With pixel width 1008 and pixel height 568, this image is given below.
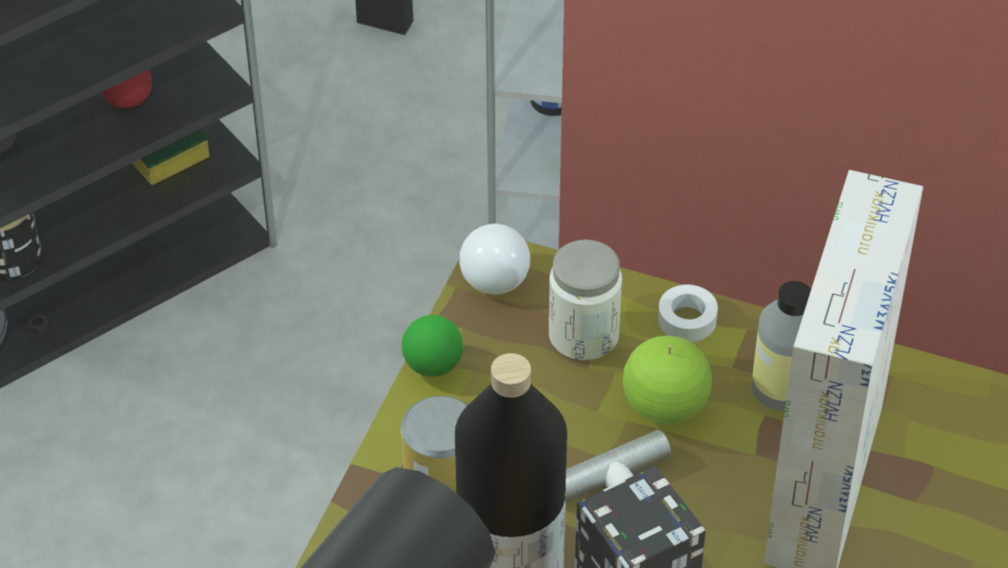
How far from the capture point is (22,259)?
3242 millimetres

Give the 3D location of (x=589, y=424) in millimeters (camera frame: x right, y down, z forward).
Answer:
(77, 128, 2149)

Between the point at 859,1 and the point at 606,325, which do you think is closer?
the point at 606,325

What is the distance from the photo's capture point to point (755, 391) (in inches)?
85.23

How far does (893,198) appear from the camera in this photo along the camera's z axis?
193.3 centimetres

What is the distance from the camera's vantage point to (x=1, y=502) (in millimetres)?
3224

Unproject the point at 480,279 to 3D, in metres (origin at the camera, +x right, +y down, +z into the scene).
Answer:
(-0.022, -0.004, 2.214)

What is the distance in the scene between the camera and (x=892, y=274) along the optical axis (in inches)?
73.94

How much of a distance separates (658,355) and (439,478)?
9.54 inches

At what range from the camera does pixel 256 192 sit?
3.609 meters

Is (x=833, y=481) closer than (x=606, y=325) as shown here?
Yes

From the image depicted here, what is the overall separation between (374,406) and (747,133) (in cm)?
100.8

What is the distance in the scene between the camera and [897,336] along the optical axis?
2.625m

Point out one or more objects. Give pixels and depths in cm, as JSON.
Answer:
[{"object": "box", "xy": [841, 371], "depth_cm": 183.3}, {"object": "ball", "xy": [495, 259], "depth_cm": 220.5}]

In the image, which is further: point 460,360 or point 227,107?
point 227,107

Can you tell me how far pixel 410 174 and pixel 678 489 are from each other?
5.251 ft

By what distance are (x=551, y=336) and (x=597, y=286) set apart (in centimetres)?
9.6

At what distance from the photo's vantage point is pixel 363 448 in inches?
83.92
